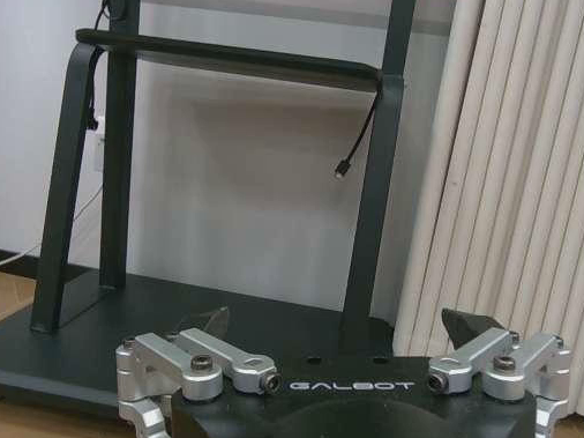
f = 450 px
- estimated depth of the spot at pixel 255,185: 1.029 m.
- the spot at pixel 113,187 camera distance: 0.945 m.
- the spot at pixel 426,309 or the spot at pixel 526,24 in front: The spot at pixel 526,24.
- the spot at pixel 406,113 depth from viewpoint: 0.927 m.
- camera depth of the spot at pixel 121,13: 0.857 m.
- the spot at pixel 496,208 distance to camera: 0.790 m.
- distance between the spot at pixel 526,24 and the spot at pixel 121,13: 0.724 m.
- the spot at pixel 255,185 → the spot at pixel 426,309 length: 0.455 m.
